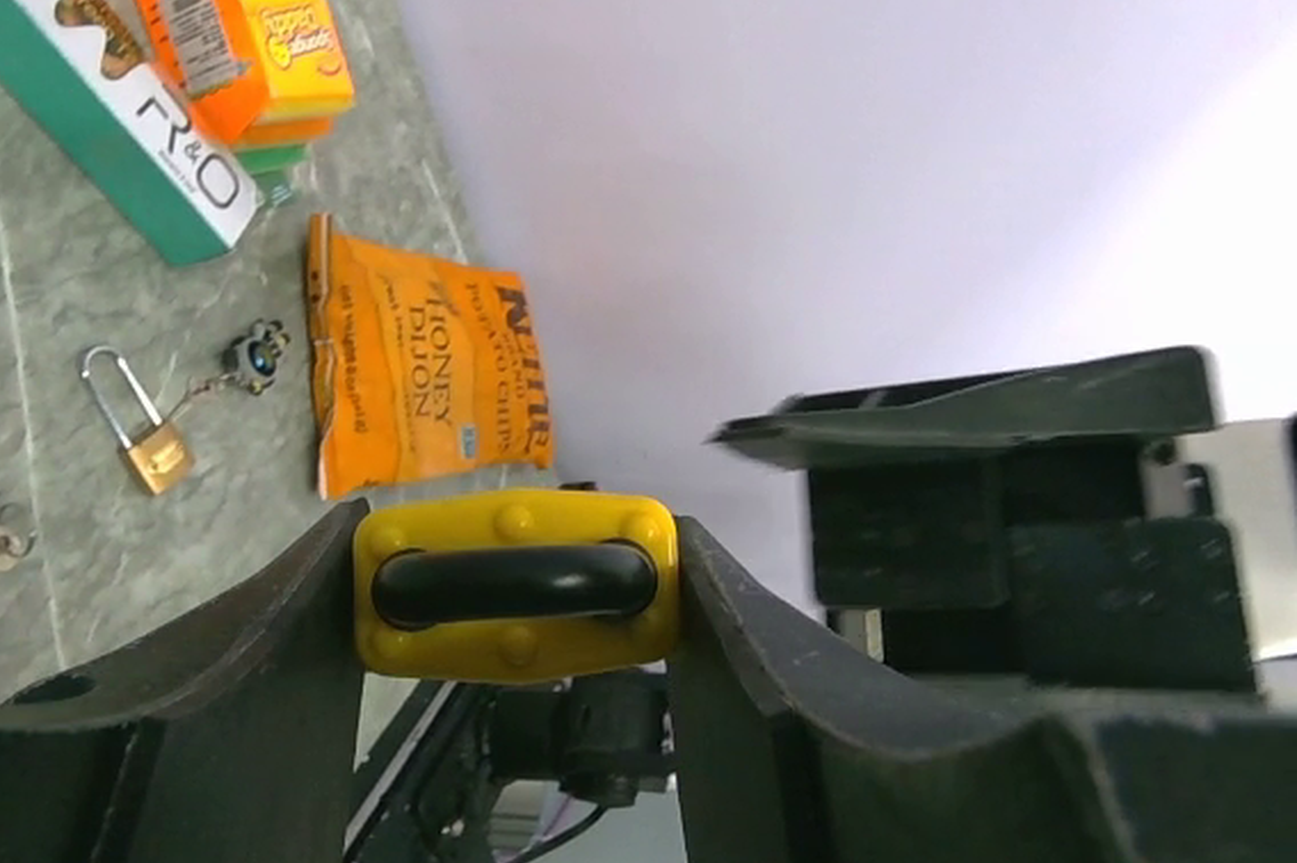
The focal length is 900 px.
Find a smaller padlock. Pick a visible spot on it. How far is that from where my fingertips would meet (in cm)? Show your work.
Where the fingertips would meet: at (527, 530), depth ≈ 14.9 cm
Smaller padlock: at (158, 457), depth ≈ 42.5 cm
Forward = object depth - fingertip depth = 42.5 - 14.9 = 27.6 cm
Right of the fingertips ≈ -18.7 cm
Down from the fingertips ≈ -0.1 cm
Straight-line distance = √(forward² + right² + down²) = √(27.6² + (-18.7)² + (-0.1)²) = 33.3 cm
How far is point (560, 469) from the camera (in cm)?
88.4
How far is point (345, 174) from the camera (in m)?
0.605
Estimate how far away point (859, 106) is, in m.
0.653
